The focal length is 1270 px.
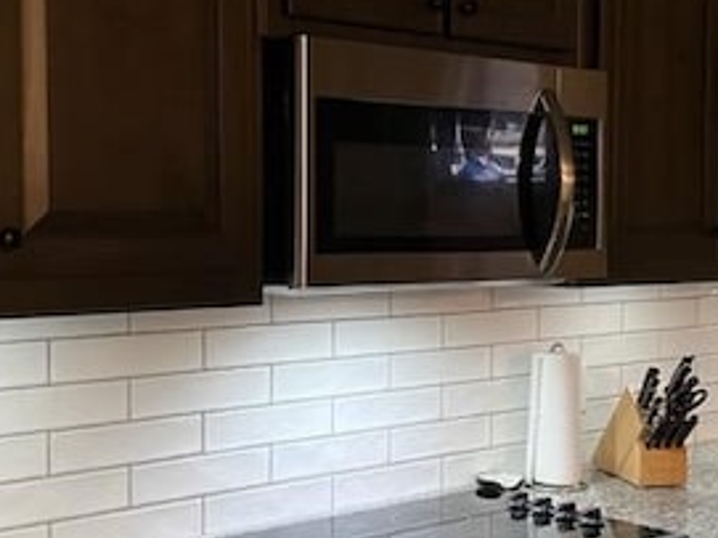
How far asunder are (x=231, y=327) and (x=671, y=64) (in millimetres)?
1056

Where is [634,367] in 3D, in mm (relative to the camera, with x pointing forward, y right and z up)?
(3024, 658, -234)

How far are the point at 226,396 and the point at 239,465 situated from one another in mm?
131

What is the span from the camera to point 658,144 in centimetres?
257

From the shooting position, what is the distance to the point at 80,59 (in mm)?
1720

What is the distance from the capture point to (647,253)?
2.55 meters

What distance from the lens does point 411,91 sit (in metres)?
2.06

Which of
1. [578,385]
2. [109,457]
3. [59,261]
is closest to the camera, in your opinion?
[59,261]

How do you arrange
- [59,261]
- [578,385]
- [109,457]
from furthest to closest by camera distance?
1. [578,385]
2. [109,457]
3. [59,261]

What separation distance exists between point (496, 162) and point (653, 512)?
0.78 metres

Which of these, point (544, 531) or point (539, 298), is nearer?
point (544, 531)

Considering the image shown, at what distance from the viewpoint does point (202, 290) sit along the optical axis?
1.87 meters

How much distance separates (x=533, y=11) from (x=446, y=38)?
231 mm

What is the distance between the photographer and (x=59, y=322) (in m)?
2.06

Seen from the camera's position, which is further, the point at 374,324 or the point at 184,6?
the point at 374,324

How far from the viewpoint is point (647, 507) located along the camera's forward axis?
251cm

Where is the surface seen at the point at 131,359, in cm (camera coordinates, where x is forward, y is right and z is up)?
(215, -38, -15)

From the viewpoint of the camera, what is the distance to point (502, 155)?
2.22 meters

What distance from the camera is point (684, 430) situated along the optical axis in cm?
270

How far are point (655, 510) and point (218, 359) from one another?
92 centimetres

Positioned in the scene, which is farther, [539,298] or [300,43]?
[539,298]

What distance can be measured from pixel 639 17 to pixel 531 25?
0.33m

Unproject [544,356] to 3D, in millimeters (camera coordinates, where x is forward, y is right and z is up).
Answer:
(2621, 383, -181)
